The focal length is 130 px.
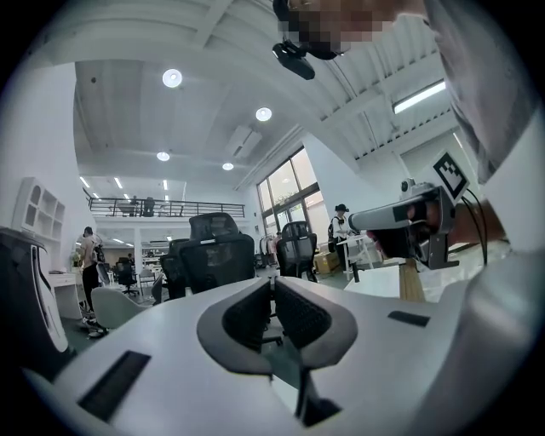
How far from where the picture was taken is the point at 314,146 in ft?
12.29

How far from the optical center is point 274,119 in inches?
145.09

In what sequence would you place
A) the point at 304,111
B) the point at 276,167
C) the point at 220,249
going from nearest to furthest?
1. the point at 220,249
2. the point at 304,111
3. the point at 276,167

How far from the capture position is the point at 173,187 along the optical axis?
4.91 metres

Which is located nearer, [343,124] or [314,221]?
[343,124]

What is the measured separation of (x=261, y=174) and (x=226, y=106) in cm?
341.5

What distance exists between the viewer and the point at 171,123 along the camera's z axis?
2952mm

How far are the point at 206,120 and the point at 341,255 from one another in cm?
545.1

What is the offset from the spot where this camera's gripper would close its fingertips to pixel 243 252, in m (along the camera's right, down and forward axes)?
(-0.183, 0.167, 0.653)

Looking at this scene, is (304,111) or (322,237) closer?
(304,111)

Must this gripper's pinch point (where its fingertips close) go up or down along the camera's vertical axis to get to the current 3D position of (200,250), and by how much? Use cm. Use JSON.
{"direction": "down", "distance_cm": 15.7}

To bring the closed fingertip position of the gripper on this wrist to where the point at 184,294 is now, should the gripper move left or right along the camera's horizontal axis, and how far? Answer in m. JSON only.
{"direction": "left", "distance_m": 0.943}

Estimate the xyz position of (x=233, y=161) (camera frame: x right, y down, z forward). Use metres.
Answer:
(-1.804, -2.579, 5.582)

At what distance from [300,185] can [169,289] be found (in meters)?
4.62

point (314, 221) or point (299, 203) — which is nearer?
point (314, 221)

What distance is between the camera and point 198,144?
4.17 meters

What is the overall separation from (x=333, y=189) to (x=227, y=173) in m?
5.04

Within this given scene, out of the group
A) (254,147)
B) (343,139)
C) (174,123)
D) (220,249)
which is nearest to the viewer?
(220,249)

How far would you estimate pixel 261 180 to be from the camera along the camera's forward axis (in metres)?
6.38

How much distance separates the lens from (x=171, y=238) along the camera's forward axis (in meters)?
4.34

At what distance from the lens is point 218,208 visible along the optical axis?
19.285 ft

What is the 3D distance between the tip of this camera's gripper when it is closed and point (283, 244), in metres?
1.05

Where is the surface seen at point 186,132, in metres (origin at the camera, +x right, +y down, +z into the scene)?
(-3.005, -2.936, 3.498)

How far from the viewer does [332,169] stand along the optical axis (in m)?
3.40

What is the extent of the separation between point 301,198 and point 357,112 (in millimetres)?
3381

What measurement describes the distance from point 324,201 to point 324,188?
386 millimetres

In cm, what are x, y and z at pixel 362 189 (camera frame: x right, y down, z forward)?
(228.3, -69.2, 284.7)
